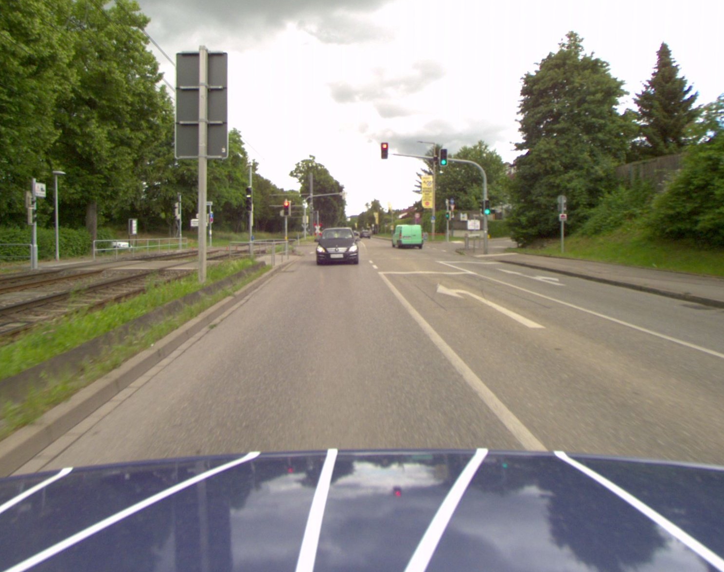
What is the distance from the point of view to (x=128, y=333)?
540 centimetres

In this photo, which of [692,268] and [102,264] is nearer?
[692,268]

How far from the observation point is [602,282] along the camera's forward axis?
13.0 meters

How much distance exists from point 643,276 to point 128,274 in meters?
16.9

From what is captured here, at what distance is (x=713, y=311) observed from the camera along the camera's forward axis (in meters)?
9.25

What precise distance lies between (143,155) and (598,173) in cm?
2803

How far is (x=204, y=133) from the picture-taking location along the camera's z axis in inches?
377

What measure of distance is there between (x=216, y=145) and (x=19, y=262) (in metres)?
14.0

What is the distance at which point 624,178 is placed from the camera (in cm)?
2253

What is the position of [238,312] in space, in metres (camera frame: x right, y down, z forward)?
(-2.51, 0.49, 8.89)

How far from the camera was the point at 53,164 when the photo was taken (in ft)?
63.6

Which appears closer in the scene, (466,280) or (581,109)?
(466,280)

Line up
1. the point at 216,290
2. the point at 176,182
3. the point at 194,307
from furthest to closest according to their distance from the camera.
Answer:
the point at 176,182 → the point at 216,290 → the point at 194,307

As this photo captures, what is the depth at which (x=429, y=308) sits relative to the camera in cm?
888

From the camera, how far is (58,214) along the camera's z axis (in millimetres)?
23064

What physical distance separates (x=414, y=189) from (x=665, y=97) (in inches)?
1802

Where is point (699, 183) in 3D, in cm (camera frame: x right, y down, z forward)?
(984, -307, 1340)

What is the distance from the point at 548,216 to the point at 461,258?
629cm

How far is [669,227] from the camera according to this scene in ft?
49.1

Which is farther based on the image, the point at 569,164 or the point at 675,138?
the point at 675,138

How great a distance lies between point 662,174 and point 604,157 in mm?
7839

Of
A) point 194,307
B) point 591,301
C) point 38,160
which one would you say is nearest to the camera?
point 194,307

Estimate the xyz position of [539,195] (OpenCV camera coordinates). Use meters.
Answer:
(9.91, -5.23, 25.31)
